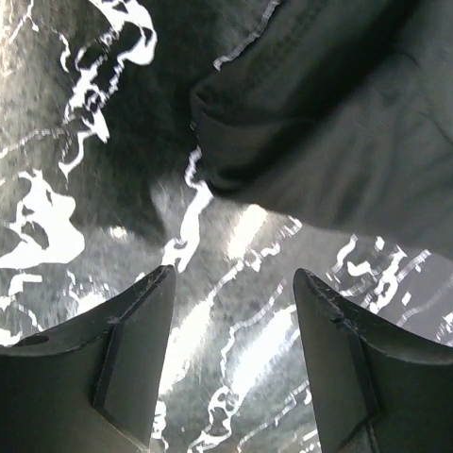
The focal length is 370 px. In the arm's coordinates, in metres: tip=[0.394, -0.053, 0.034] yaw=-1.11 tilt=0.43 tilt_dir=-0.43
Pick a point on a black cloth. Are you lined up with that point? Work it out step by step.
Black cloth: pixel (373, 117)
Going straight down, the gripper lands at: (217, 243)
Error right in the image ≈ 0.068 m
Error up in the image ≈ 0.052 m
Image right, in the arm's axes = (cos(yaw), sin(yaw)) = (cos(-1.11), sin(-1.11)) = (0.445, -0.896)
Image up, in the arm's axes = (-sin(yaw), cos(yaw)) = (0.896, 0.445)
Move = error right · image right + error up · image up = 0.068 · (0.445, -0.896) + 0.052 · (0.896, 0.445) = (0.077, -0.038) m
Target = tip + move = (0.394, -0.053) + (0.077, -0.038) = (0.471, -0.091) m
Length of the move = √(0.077² + (-0.038)²) = 0.086 m
Lined up (within 0.02 m)? 0.086 ≥ 0.02, so no
